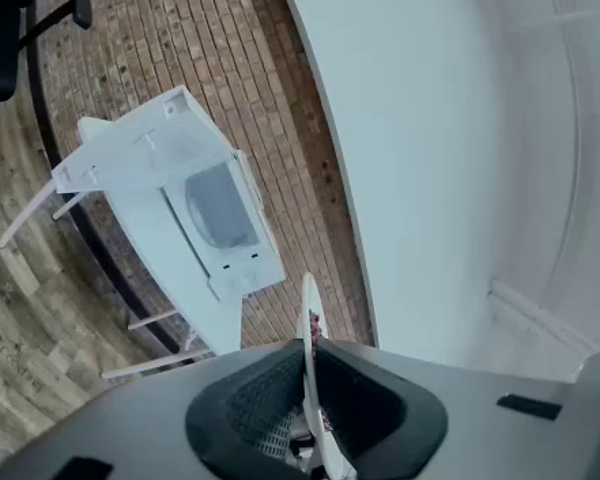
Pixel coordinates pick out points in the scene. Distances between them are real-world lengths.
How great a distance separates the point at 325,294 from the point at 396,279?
1.492ft

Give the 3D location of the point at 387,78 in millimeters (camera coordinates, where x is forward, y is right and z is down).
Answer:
(737, 386, -730)

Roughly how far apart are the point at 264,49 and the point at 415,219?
1150 millimetres

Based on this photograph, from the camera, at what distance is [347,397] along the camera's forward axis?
0.075 meters

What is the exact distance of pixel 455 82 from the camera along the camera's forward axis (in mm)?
739

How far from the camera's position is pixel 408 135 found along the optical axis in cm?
84.9

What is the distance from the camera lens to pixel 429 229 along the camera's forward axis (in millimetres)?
1066

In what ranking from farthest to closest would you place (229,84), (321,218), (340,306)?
(340,306) > (321,218) > (229,84)

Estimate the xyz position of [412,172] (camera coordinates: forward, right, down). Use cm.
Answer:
(92.4, 56.6, -34.3)

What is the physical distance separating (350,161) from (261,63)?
2.049 feet

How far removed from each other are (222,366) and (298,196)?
3.301ft

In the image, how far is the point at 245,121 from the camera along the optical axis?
0.866 m

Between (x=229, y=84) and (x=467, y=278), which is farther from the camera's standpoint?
(x=467, y=278)

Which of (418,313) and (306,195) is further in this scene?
(418,313)

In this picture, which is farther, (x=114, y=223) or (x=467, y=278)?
(x=467, y=278)

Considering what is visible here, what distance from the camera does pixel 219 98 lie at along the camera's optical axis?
2.639ft

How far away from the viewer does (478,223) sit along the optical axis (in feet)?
3.597

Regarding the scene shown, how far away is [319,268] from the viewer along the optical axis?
1221 mm

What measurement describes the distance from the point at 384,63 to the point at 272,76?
513 mm

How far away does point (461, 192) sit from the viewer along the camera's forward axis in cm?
99.4

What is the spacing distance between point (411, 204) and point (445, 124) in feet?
1.518

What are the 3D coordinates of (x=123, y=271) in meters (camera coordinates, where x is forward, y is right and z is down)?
(1.040, -1.085, 0.193)

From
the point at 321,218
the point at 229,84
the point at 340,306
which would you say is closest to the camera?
the point at 229,84
